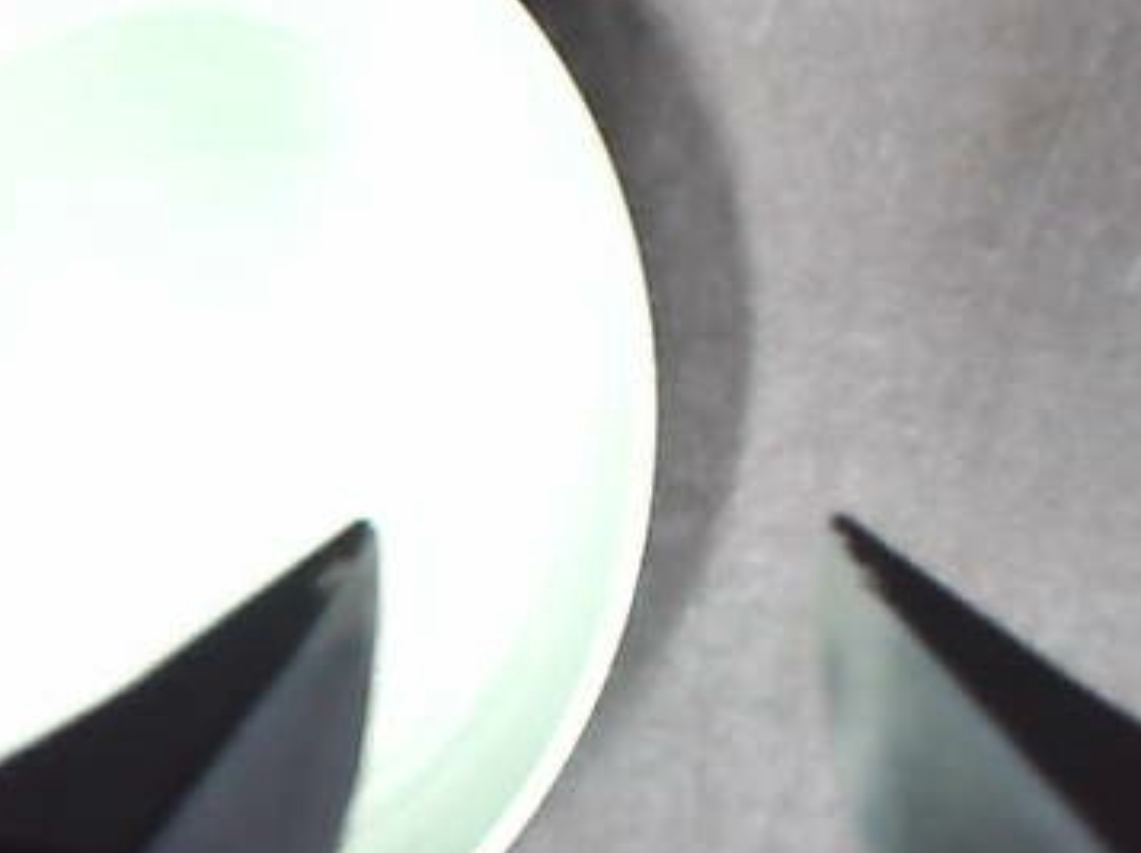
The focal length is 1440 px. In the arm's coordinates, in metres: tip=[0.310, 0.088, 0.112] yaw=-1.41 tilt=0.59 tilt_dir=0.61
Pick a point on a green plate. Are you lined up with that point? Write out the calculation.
Green plate: pixel (135, 215)
Where the gripper would land: (772, 534)
Gap right in the picture ~ -0.117 m
Gap up in the picture ~ 0.055 m
Picture right, in the arm's axes = (cos(yaw), sin(yaw)) = (cos(-1.41), sin(-1.41)) = (0.160, -0.987)
Picture up, in the arm's axes = (-sin(yaw), cos(yaw)) = (0.987, 0.160)
Move = gap right * picture right + gap up * picture up = -0.117 * (0.160, -0.987) + 0.055 * (0.987, 0.160) = (0.036, 0.124) m
Goal = tip + move = (0.310, 0.088) + (0.036, 0.124) = (0.346, 0.212) m
Length of the move = sqrt(0.036**2 + 0.124**2) = 0.129 m
Lined up (within 0.02 m)? 0.129 >= 0.02, so no
